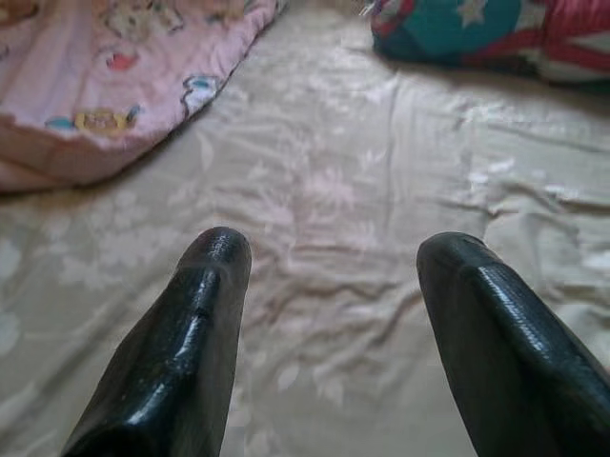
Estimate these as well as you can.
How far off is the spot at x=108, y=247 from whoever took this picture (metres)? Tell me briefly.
Seen from the camera, the spot at x=108, y=247 lies at a depth of 0.447m.

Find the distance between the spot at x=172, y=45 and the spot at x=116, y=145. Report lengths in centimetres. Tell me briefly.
The actual distance between the spot at x=172, y=45 and the spot at x=116, y=145 is close to 39.7cm.

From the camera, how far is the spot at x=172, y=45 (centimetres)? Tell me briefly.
The distance between the lens and the spot at x=172, y=45 is 78.9cm.

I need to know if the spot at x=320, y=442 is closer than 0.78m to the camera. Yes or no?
yes

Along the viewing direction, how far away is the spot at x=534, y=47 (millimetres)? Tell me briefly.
From the viewpoint of this photo, the spot at x=534, y=47 is 871mm away.

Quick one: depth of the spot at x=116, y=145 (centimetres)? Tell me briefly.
The spot at x=116, y=145 has a depth from the camera of 50.0cm.

